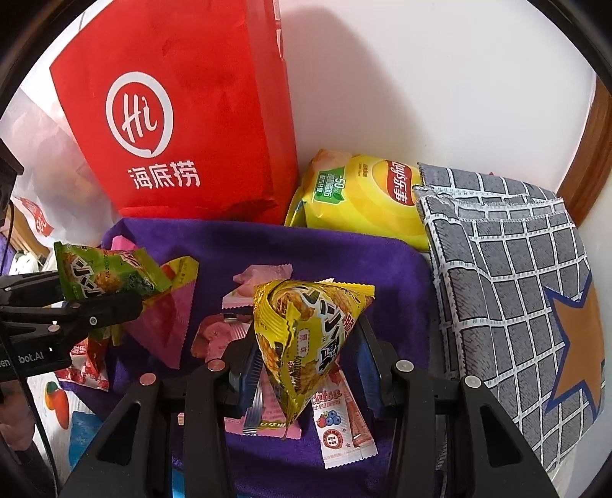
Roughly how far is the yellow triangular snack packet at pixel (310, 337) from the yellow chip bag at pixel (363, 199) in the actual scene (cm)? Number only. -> 16.5
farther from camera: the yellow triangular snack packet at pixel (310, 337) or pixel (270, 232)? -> pixel (270, 232)
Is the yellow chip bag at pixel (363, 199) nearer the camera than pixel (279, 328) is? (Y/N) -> N
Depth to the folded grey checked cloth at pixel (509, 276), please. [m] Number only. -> 0.168
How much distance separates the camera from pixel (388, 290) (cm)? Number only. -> 17.8
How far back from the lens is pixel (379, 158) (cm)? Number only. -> 24.0
